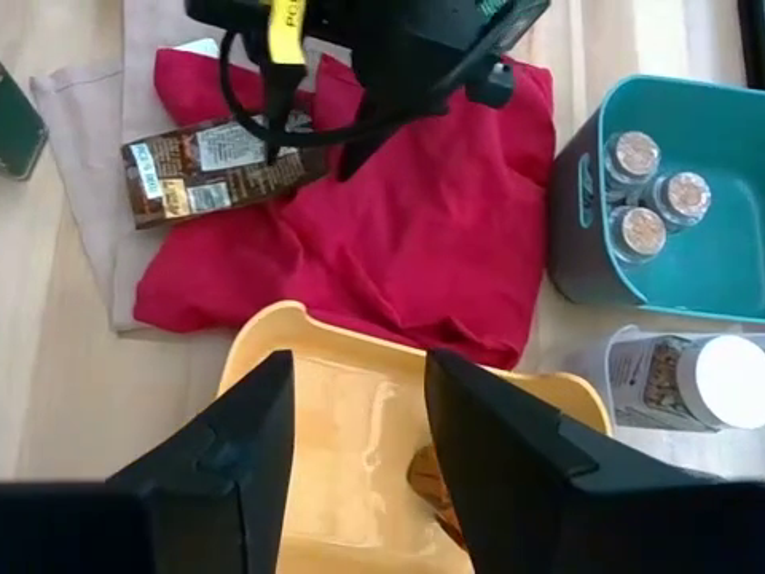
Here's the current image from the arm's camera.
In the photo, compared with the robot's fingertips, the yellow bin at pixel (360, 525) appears lower.
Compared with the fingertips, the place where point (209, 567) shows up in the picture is lower.
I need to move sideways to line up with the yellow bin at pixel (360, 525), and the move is 2.1 centimeters right.
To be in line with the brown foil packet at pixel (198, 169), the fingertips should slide 8.0 centimeters left.
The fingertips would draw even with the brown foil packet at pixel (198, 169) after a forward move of 23.3 centimeters.
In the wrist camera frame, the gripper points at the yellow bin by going down.
